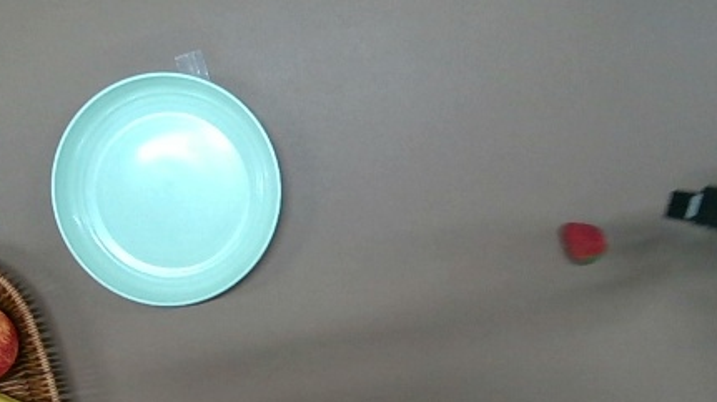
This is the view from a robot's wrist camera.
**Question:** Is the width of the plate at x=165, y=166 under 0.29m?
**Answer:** yes

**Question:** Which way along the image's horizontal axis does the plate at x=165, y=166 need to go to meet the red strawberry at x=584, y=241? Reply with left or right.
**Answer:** right

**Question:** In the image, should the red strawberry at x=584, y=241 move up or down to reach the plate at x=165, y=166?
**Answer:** up

